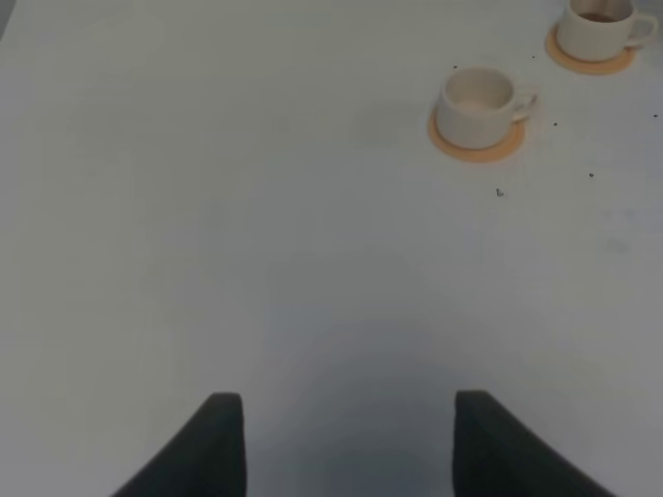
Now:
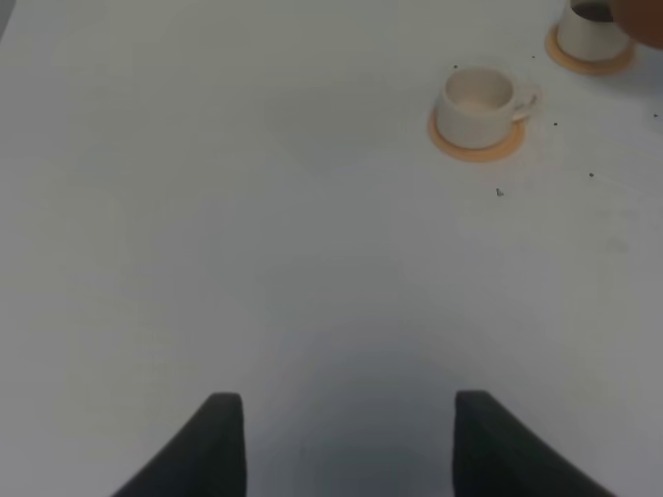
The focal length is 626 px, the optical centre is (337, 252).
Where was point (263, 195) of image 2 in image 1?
[263, 196]
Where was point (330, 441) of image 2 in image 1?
[330, 441]
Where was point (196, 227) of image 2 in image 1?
[196, 228]
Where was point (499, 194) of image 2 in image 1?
[500, 194]
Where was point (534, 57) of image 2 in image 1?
[534, 57]
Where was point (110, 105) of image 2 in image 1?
[111, 106]
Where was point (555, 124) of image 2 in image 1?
[555, 124]
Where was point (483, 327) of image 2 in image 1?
[483, 327]
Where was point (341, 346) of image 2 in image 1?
[341, 346]
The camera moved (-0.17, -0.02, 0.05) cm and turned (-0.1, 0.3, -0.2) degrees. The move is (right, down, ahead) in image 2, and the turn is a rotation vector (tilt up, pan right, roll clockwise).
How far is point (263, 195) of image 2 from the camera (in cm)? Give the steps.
In image 1: (263, 196)
Lens distortion: small
Corrected for the turn = (263, 196) rotated by (0.1, -0.3, 0.2) degrees = (260, 195)
Parallax in x = 260 - 263 = -3 px, too small to triangulate
Depth: about 35.6 cm
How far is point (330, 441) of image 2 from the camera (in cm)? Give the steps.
In image 1: (330, 441)
Lens distortion: small
Corrected for the turn = (330, 441) rotated by (0.1, -0.3, 0.2) degrees = (326, 440)
Parallax in x = 326 - 330 = -4 px, too small to triangulate
Depth: about 28.0 cm
